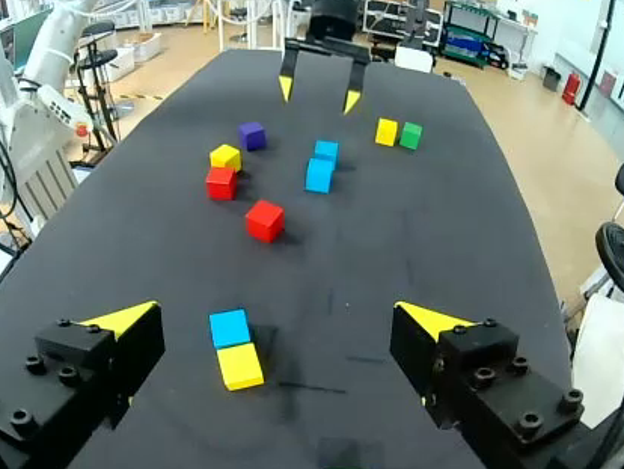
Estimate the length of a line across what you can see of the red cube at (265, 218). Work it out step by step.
True span ≈ 4.1 cm
Endpoints: (256, 238), (273, 204)
Span in the image = √((273 − 256)² + (238 − 204)²) = 38 px
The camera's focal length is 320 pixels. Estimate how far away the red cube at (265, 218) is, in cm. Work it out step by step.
Distance from the camera = focal length × true span / span in the image = 320 × 4.1 / 38 = 34.5 cm
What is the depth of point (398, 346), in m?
0.096
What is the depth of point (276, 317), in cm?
28.3
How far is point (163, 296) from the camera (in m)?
0.292
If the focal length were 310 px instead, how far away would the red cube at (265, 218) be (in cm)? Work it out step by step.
Distance from the camera = focal length × true span / span in the image = 310 × 4.1 / 38 = 33.4 cm
